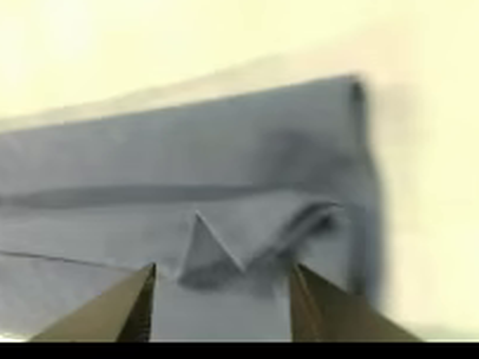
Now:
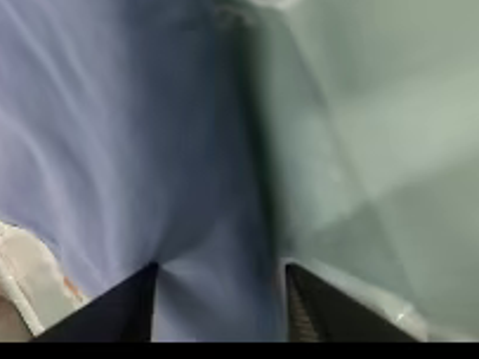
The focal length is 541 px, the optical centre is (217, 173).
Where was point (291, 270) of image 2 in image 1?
on the gripper
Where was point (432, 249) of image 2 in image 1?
out of view
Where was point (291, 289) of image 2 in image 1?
on the gripper
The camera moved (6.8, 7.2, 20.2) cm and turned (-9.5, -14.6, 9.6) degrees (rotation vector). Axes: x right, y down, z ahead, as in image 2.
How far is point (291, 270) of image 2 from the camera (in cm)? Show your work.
Match in image 1: it moves with the camera, so can't triangulate
Estimated depth ≈ 18.6 cm
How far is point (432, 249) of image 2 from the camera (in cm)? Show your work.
Match in image 1: out of view, so can't triangulate
Estimated depth ≈ 12.2 cm
